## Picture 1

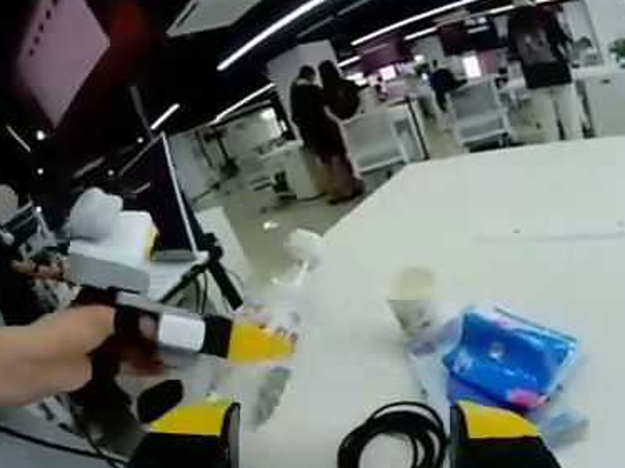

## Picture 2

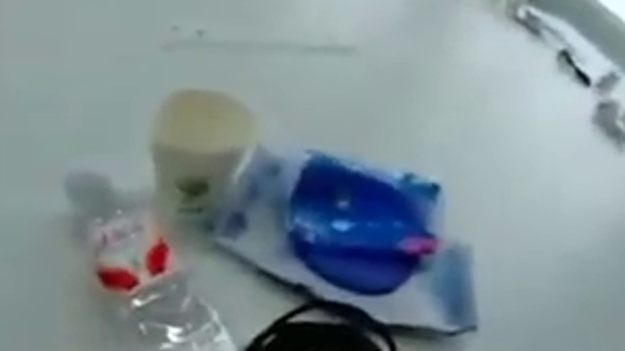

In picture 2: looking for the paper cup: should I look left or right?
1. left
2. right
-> 1
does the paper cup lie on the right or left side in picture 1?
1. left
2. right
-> 2
